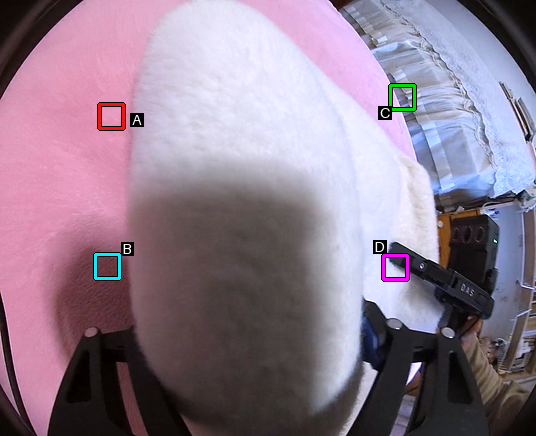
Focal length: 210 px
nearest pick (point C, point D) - Point D
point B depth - 0.066 meters
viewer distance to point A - 0.066 meters
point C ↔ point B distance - 1.179 meters
